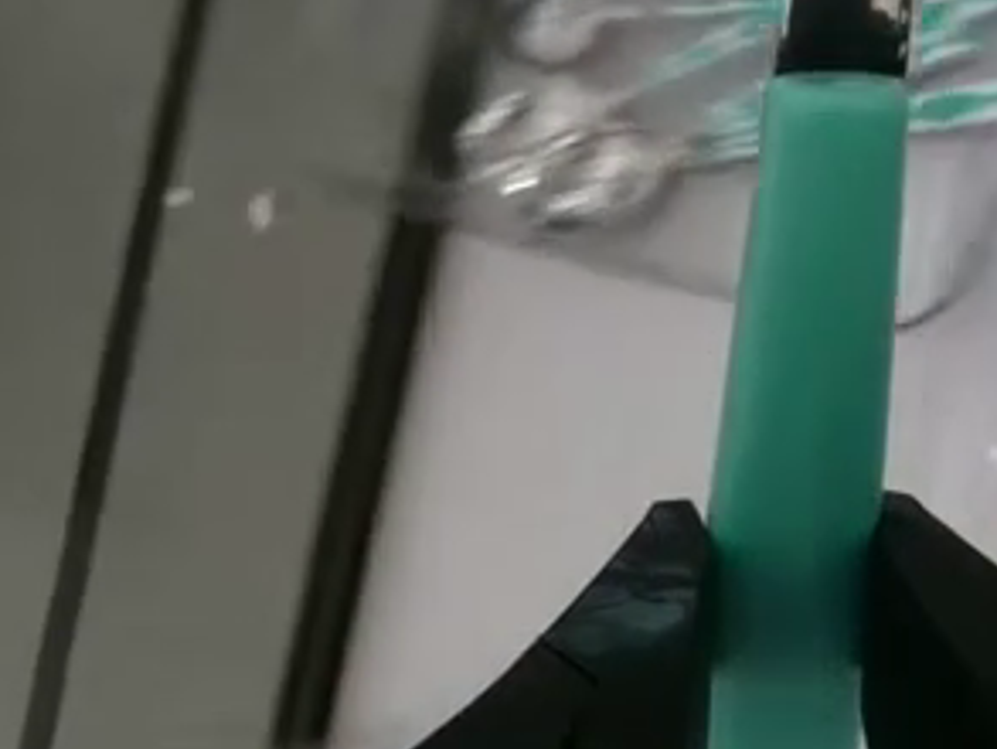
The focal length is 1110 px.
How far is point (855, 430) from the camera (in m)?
0.091
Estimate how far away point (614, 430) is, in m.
0.447
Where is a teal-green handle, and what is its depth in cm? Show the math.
Pixel: (804, 331)
Endpoints: (709, 519), (868, 534)
Apparent span = √((868 - 709)² + (534 - 519)²) = 160 px
Physical span ≈ 1.4 cm
Depth = focal length × physical span / apparent span = 1110 × 1.4 / 160 = 9.7 cm
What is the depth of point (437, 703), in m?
0.476
